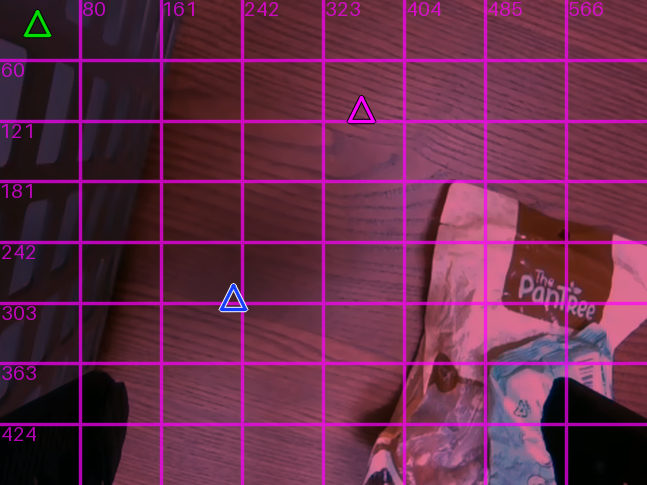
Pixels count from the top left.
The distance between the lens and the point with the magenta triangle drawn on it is 252 mm.
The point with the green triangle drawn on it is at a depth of 107 mm.
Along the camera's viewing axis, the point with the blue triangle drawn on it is 271 mm out.
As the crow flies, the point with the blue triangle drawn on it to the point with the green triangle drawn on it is 186 mm.
